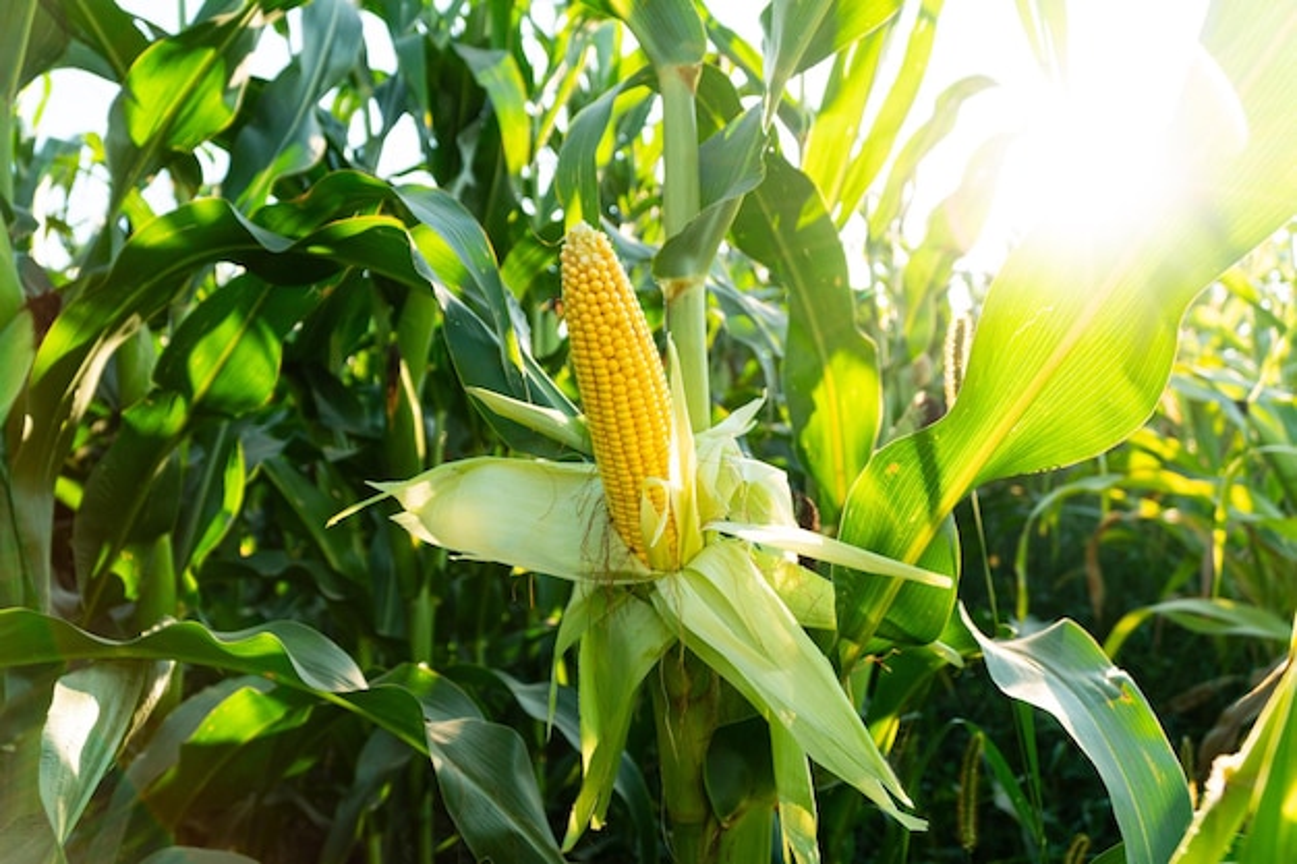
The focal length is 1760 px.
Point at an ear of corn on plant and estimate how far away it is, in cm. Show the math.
Pixel: (637, 550)
Endpoints: (562, 251), (914, 827)
Size in the image = sqrt((914 - 562)**2 + (827 - 251)**2) = 675 px
True size ~ 34.6 cm
Distance = focal length * true size / size in the image = 1760 * 34.6 / 675 = 90.2 cm
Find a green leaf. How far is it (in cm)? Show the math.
Pixel: (817, 332)
Endpoints: (775, 158), (833, 519)
Size in the image = sqrt((833 - 775)**2 + (519 - 158)**2) = 366 px
True size ~ 21.5 cm
Distance = focal length * true size / size in the image = 1760 * 21.5 / 366 = 103.4 cm
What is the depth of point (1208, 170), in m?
0.793
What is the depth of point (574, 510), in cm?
94.4
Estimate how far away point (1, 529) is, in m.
1.077
